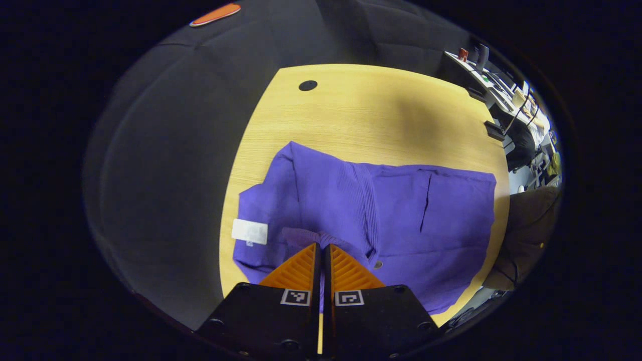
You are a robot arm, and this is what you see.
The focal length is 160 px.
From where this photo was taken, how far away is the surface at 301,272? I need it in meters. Estimated at 0.092 m.
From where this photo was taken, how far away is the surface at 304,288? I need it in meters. Estimated at 0.073 m.
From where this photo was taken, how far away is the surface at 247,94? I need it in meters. Estimated at 0.347 m.
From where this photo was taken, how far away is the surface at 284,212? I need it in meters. Estimated at 0.319 m.
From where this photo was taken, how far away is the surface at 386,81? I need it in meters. Estimated at 0.361 m.
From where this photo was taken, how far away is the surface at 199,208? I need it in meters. Estimated at 0.271 m.
